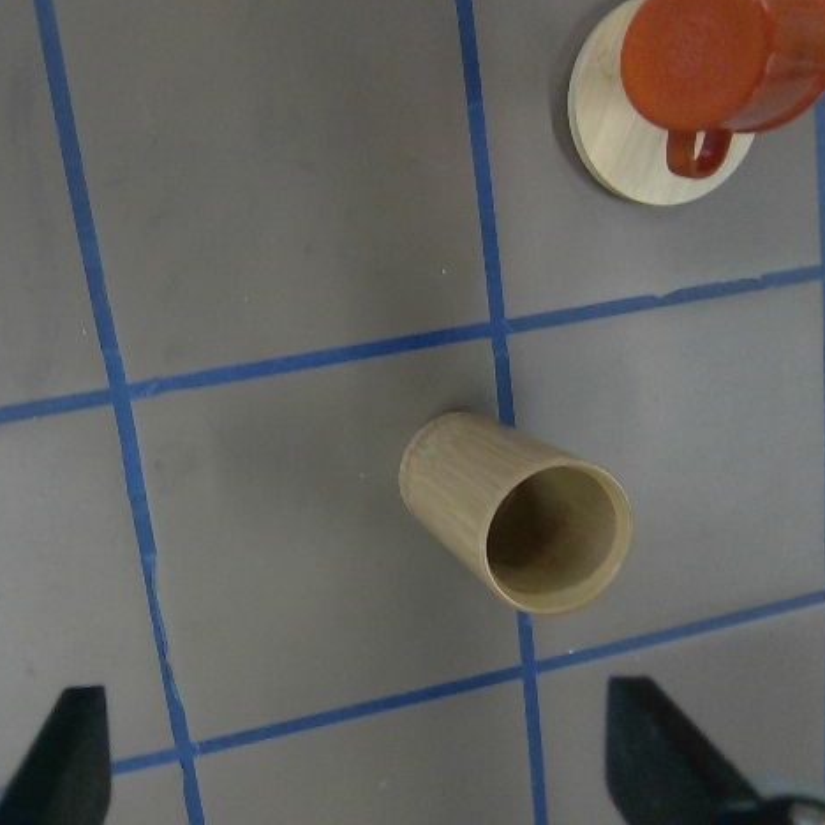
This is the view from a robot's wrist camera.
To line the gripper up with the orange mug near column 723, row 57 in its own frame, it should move 17 cm right and 18 cm up.
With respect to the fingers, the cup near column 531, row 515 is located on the right.
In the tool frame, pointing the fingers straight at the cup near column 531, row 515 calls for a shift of 13 cm right and 5 cm down.
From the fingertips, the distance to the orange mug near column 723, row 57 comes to 32 cm.
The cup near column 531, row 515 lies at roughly 49 cm from the camera.
